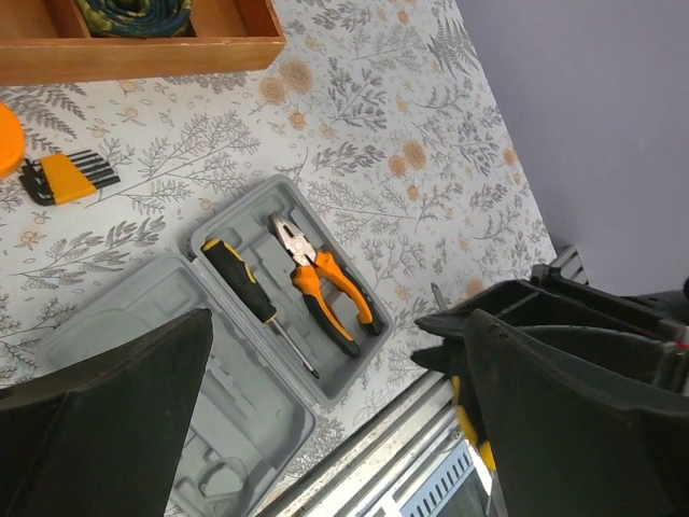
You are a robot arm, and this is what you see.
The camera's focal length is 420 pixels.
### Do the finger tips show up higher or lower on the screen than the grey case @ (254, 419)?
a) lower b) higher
b) higher

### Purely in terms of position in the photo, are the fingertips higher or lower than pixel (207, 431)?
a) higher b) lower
a) higher

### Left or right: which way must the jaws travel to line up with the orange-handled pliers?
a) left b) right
a) left

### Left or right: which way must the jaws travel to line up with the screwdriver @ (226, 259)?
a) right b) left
b) left

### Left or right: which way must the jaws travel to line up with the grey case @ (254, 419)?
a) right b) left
b) left

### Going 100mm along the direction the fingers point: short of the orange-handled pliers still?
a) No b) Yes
b) Yes

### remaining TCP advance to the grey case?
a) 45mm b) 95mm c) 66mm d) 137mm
a) 45mm

